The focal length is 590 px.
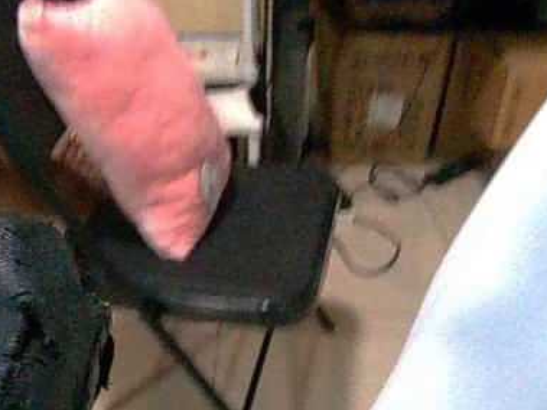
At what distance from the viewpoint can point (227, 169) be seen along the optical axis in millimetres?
893

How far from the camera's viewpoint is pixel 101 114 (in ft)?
2.360

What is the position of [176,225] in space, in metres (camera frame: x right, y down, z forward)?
(-0.138, 0.030, 0.819)

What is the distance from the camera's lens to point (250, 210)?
0.937 m

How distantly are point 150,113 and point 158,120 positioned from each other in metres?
0.014

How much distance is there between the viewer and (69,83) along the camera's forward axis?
69.4 centimetres

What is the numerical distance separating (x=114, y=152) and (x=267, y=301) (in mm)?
280

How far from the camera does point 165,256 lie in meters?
0.837

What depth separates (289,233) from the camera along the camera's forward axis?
0.888m

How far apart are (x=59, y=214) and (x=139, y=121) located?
0.153 m

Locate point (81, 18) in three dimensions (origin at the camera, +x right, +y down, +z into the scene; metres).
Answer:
(-0.222, -0.215, 0.673)

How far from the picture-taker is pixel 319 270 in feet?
2.691

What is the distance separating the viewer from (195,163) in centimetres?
80.6

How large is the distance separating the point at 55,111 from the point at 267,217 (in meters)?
0.354

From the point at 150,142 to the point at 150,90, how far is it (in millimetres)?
66

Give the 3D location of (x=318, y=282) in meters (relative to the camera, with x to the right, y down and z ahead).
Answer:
(0.061, 0.108, 0.805)

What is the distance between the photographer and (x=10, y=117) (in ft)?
2.137

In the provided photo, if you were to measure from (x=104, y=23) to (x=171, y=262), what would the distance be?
12.95 inches
